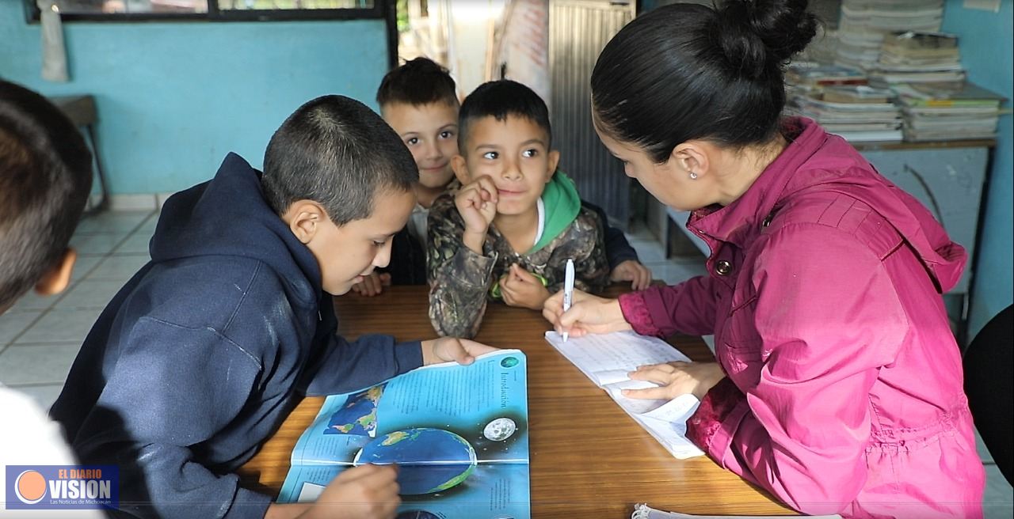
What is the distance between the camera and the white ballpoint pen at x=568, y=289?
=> ~5.8 ft
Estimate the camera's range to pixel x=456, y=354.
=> ~5.4 ft
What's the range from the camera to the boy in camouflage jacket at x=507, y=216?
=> ~6.8 ft
